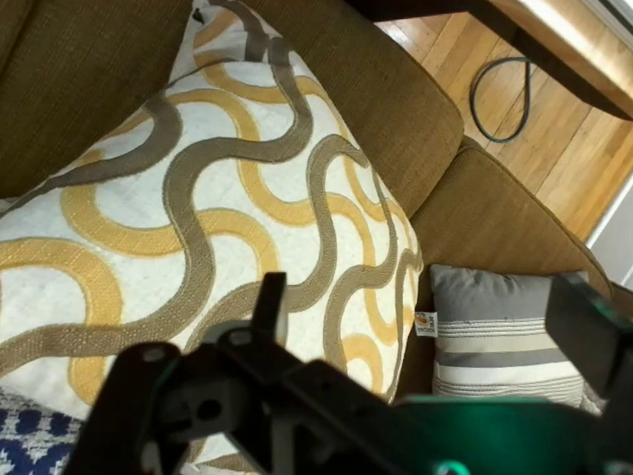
Operator: Relative to the camera, is the surface at column 618, row 305 nearer than the surface at column 438, row 443?
[A] No [B] Yes
Robot: [A]
Operator: How far would I have to move to get from the surface at column 609, row 282 to the surface at column 438, row 443 in a straight line?
[A] 106.8 centimeters [B] 239.5 centimeters [C] 159.9 centimeters [D] 71.3 centimeters
Robot: [A]
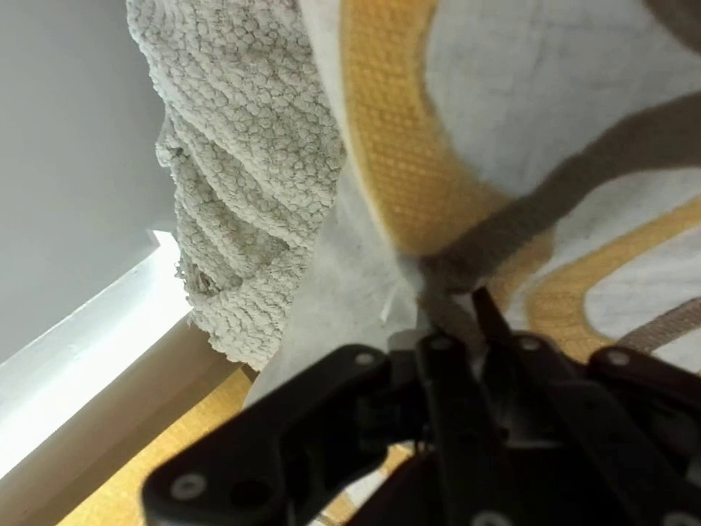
Operator: Relative to the camera, is the surface at column 500, row 181 nearer than the surface at column 67, row 297?
[A] No [B] Yes
Robot: [B]
Operator: How far would I have to move to get from the surface at column 428, row 194 to the surface at column 292, row 218 in a straight line?
[A] 152.0 centimeters [B] 79.0 centimeters [C] 41.0 centimeters [D] 292.4 centimeters
Robot: [C]
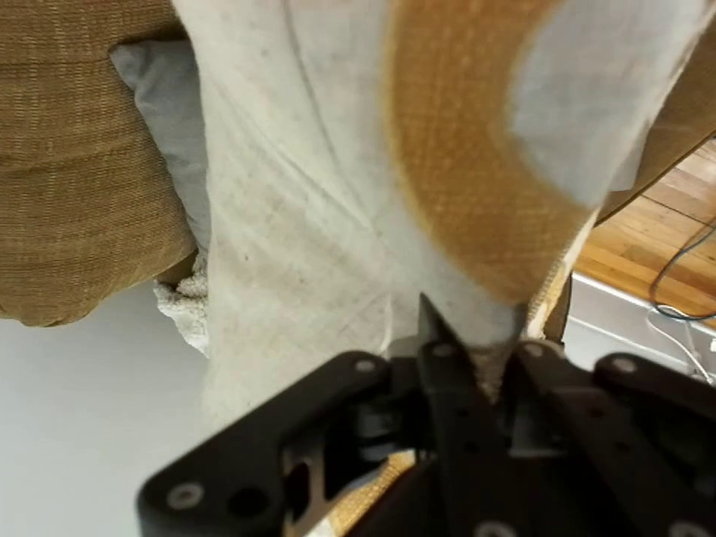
Operator: Relative to the camera, is the surface at column 698, row 364 nearer than the surface at column 153, row 447?
[A] No [B] Yes
Robot: [A]
Operator: How far would I have to move to get from the surface at column 153, row 447 to the surface at column 130, row 250 in a straight line?
[A] 29.5 centimeters [B] 57.3 centimeters
Robot: [B]
